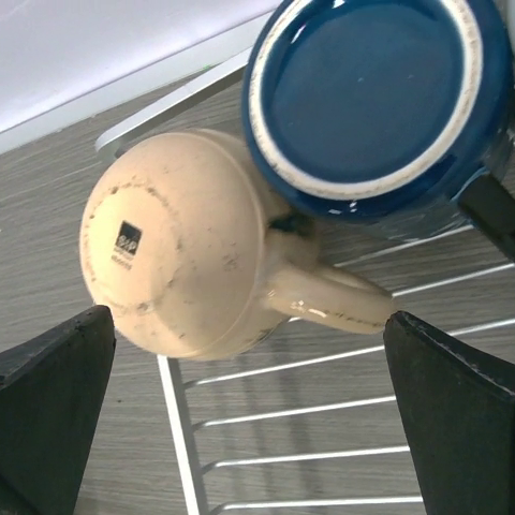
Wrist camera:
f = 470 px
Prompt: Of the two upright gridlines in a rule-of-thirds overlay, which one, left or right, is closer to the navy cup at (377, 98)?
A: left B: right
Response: B

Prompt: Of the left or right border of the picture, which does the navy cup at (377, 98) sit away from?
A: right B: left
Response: B

